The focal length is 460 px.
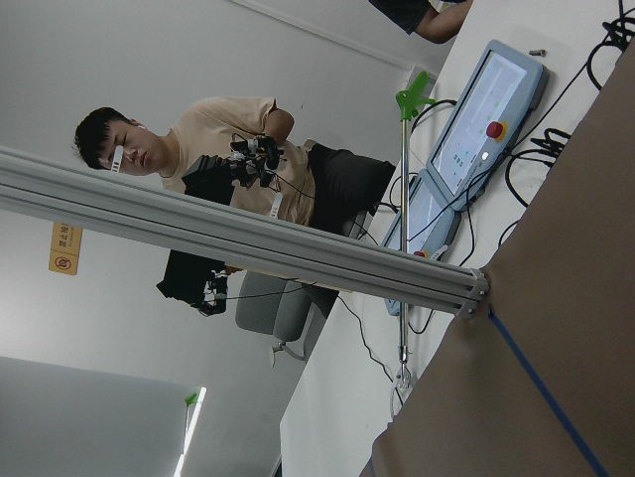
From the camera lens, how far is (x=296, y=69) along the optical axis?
7.503ft

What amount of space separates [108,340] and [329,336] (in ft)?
6.65

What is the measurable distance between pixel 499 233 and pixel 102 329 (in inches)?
108.06

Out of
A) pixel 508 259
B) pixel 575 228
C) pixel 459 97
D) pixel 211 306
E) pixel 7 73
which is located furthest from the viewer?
pixel 7 73

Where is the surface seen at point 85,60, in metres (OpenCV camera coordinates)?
(-1.101, -0.835, 2.165)

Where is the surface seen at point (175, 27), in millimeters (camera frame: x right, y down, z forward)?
(-671, -978, 2142)

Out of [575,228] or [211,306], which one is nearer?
[575,228]

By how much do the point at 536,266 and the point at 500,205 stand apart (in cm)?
28.2

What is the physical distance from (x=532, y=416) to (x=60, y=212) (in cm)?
57.0

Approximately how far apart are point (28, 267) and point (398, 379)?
8.172 feet

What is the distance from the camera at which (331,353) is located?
1435 millimetres

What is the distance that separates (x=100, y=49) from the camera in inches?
84.67

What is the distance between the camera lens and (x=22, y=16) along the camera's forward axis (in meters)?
2.06

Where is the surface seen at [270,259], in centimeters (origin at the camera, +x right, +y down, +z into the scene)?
(-6.0, 2.8, 56.7)

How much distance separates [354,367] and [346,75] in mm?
1598

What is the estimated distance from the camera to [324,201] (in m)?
1.62

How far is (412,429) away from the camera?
72.7 centimetres

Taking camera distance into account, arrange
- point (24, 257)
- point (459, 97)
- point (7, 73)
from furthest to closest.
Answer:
point (24, 257)
point (7, 73)
point (459, 97)

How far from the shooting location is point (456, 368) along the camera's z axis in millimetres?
657

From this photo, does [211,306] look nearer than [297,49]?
Yes

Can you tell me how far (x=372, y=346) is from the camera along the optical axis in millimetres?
1175

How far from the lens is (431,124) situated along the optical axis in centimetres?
116.1

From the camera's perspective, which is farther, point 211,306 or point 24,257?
point 24,257
